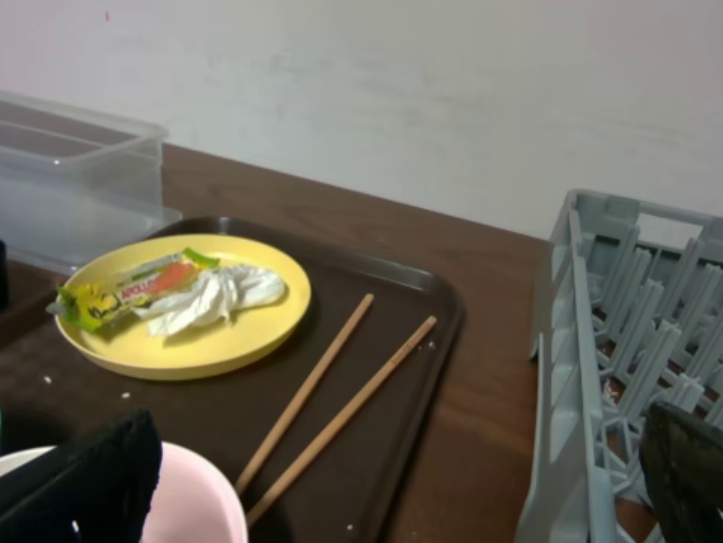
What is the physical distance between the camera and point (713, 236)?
1.412 feet

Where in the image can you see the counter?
[500,377]

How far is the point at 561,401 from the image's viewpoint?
0.254m

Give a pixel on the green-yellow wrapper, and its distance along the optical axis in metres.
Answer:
[131,290], 0.401 metres

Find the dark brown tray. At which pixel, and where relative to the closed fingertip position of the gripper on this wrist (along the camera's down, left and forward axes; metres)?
[417,294], offset (-0.013, -0.048, 0.357)

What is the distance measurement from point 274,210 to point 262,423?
0.328m

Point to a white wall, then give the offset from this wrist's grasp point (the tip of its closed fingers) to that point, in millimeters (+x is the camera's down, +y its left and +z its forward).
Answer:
[515, 106], offset (-219, -167, 440)

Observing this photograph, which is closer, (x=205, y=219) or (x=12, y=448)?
(x=12, y=448)

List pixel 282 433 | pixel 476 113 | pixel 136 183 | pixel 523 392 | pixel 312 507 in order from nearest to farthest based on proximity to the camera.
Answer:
1. pixel 312 507
2. pixel 282 433
3. pixel 523 392
4. pixel 136 183
5. pixel 476 113

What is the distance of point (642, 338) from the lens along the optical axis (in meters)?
0.351

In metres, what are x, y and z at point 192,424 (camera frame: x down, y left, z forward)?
(0.093, 0.103, 0.304)

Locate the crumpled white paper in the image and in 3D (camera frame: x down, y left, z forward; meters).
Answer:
(226,294), at (0.018, 0.103, 0.383)

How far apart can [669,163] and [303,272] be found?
40.1 centimetres

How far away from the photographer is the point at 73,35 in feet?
2.419

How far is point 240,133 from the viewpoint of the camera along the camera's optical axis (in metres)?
0.695

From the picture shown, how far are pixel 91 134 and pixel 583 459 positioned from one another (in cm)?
52.9

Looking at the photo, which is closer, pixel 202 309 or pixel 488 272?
pixel 202 309

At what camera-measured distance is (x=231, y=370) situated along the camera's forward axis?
0.341 m

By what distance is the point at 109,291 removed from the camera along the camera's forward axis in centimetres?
38.8

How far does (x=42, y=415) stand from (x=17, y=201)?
20.5 centimetres

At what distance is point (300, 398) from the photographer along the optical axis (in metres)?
0.325

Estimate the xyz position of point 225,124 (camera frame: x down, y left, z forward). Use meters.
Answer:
(-0.207, 0.191, 0.699)

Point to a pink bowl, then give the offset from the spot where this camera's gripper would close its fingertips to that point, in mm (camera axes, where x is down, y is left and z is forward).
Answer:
[207,507], offset (67, 71, 118)
